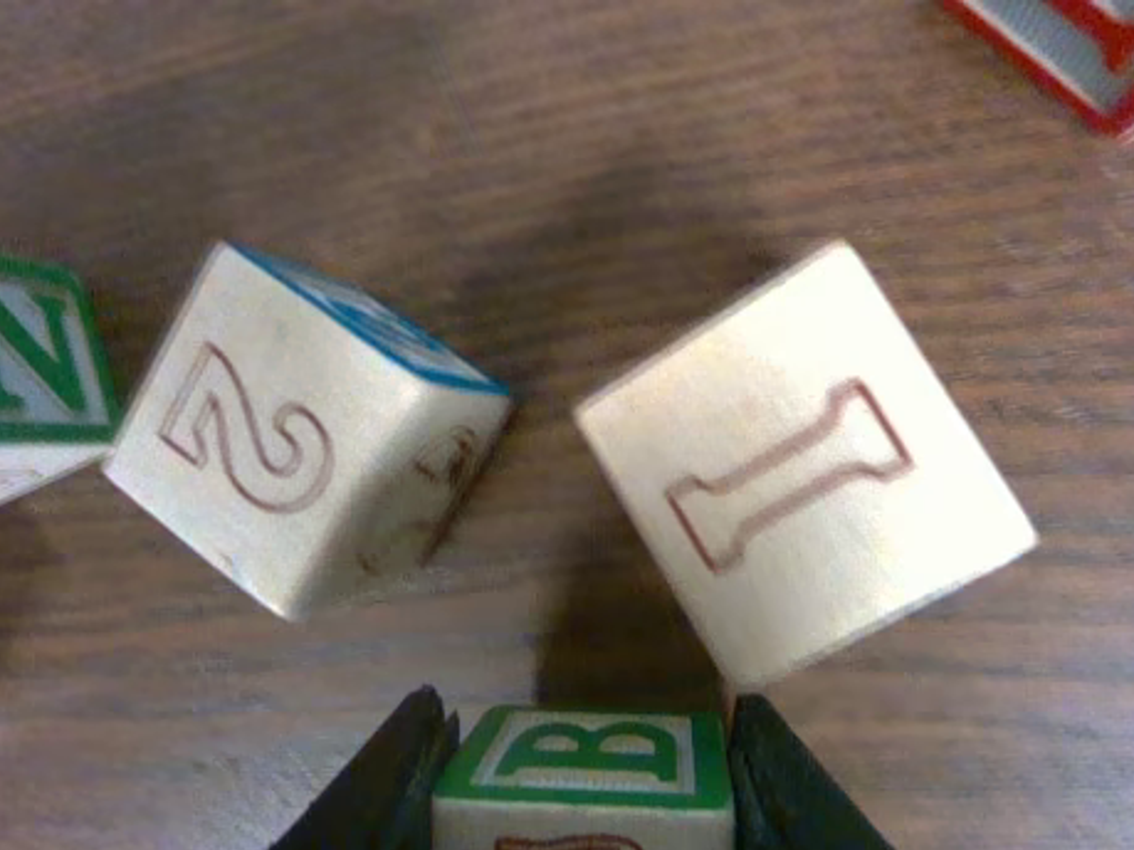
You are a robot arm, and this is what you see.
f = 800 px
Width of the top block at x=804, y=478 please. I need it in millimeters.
29 mm

